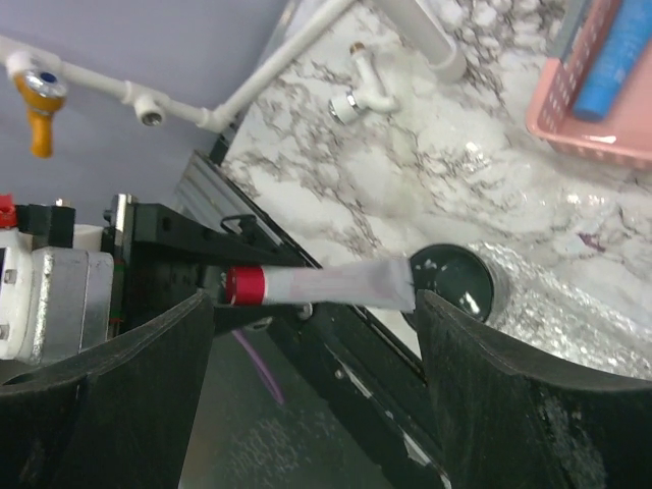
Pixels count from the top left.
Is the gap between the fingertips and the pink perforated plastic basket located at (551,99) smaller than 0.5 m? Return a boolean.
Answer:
True
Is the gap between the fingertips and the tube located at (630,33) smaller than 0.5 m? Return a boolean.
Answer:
True
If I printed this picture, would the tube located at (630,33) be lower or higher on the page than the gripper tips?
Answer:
Higher
